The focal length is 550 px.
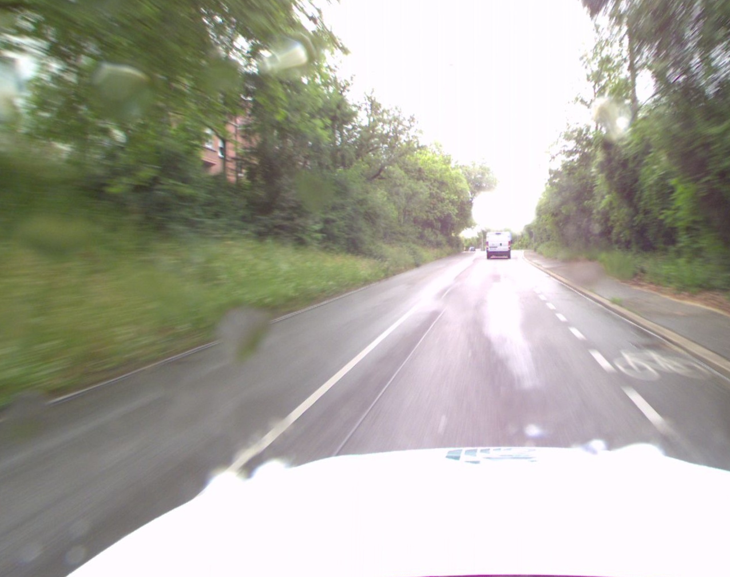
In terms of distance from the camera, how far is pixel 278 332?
11416mm

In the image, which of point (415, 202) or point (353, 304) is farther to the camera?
point (415, 202)

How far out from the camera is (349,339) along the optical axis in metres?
9.46

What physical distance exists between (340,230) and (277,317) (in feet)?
43.1

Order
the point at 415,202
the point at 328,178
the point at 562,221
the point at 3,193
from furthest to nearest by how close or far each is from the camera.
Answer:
the point at 415,202, the point at 562,221, the point at 328,178, the point at 3,193

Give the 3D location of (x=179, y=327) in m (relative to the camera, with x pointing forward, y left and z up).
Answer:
(10.85, 3.10, -0.63)

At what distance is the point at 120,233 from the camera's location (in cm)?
1524

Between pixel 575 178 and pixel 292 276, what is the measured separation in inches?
645

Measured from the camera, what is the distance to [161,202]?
55.3 ft

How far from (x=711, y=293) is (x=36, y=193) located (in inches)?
600

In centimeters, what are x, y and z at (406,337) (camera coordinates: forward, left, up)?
(902, -73, -76)

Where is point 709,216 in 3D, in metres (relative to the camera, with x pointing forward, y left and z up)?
(10.91, -7.58, 1.52)

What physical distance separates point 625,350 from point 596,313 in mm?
3868

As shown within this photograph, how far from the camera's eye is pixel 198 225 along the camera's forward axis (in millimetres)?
17205

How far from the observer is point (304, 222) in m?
23.0

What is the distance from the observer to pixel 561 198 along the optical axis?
25850mm

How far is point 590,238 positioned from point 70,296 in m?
22.4

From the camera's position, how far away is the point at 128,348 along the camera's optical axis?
9314mm

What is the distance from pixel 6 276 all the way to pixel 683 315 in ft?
35.0

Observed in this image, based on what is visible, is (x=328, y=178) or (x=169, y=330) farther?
(x=328, y=178)

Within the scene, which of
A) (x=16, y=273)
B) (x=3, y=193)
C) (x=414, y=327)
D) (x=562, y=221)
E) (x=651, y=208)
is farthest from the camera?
(x=562, y=221)

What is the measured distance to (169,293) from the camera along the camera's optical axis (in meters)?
11.6

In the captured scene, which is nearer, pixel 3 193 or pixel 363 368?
pixel 363 368
